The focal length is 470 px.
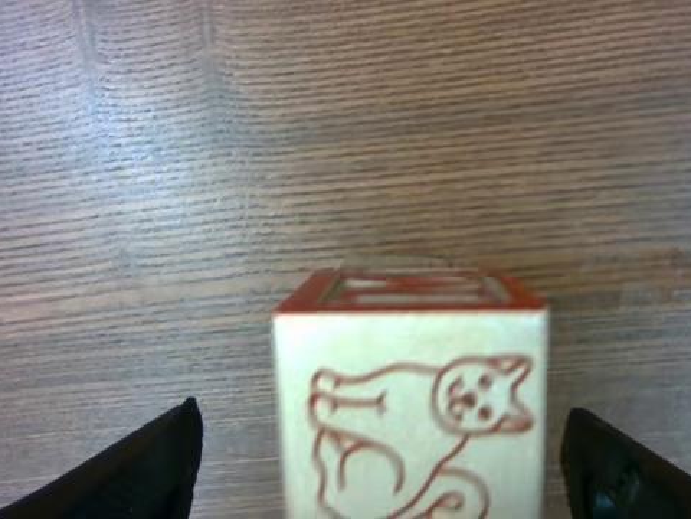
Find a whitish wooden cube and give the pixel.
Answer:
[412,404]

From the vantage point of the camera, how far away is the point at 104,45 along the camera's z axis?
5.62 inches

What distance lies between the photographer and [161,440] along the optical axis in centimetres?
8.1

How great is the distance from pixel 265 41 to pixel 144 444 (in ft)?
0.36

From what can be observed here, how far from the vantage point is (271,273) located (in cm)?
14.7

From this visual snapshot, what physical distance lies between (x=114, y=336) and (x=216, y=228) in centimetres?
5.0

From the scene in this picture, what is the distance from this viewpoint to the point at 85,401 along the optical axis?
0.16 meters

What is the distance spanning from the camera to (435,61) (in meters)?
0.13

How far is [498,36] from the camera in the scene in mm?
129

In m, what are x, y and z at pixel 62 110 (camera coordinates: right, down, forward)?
(-0.085, -0.045, 0.147)

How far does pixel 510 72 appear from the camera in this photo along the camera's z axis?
0.426ft

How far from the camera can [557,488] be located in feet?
0.48

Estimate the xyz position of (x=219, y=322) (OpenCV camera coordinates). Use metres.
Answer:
(-0.040, 0.020, 0.152)

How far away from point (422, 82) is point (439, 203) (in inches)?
1.39

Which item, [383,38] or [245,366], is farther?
[245,366]

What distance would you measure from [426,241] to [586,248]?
48 millimetres
